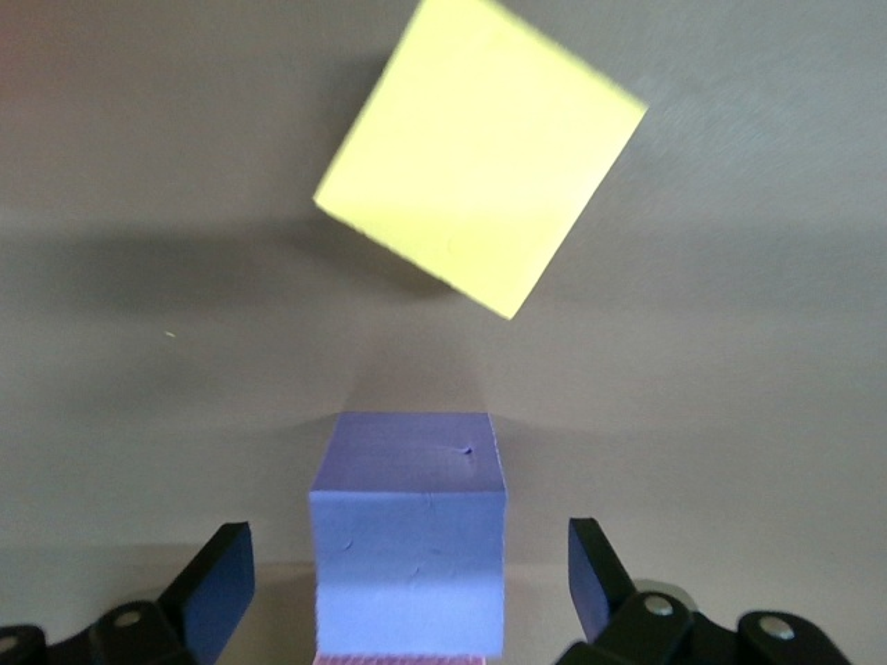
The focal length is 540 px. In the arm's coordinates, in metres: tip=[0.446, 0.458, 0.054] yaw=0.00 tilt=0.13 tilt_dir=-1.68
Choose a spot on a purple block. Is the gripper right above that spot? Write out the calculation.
Purple block: pixel (410, 520)
Spot straight below the gripper: (411, 529)
Error right in the image ~ 0.000 m
Error up in the image ~ 0.004 m
Image right, in the arm's axes = (cos(yaw), sin(yaw)) = (cos(0.00), sin(0.00)) = (1.000, 0.000)
Image up, in the arm's axes = (-sin(yaw), cos(yaw)) = (0.000, 1.000)
Move = error right * image right + error up * image up = 0.000 * (1.000, 0.000) + 0.004 * (0.000, 1.000) = (0.000, 0.004) m
Goal = tip + move = (0.446, 0.458) + (0.000, 0.004) = (0.446, 0.462) m
Distance to move = sqrt(0.000**2 + 0.004**2) = 0.004 m
Lined up (within 0.02 m)? 0.004 < 0.02, so yes
